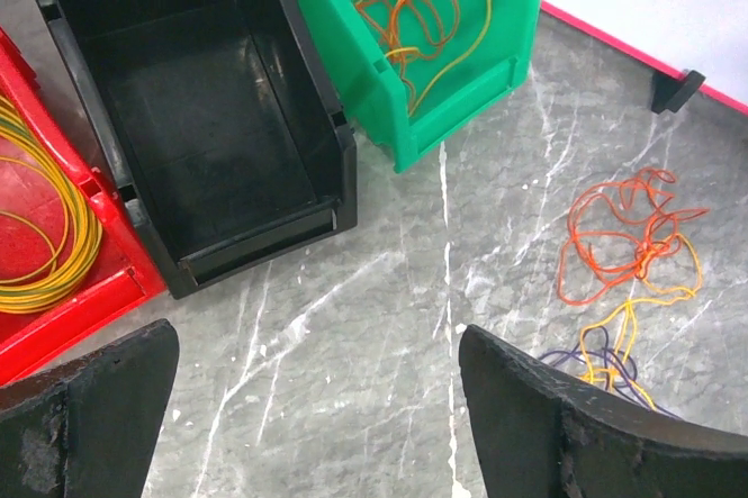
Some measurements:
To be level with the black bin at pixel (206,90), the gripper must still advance 0.209 metres.
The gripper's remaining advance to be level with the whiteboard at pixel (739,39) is 0.294 metres.
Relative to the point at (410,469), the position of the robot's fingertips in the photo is higher.
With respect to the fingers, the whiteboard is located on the right.
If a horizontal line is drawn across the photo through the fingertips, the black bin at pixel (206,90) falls above it.
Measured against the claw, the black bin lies left.
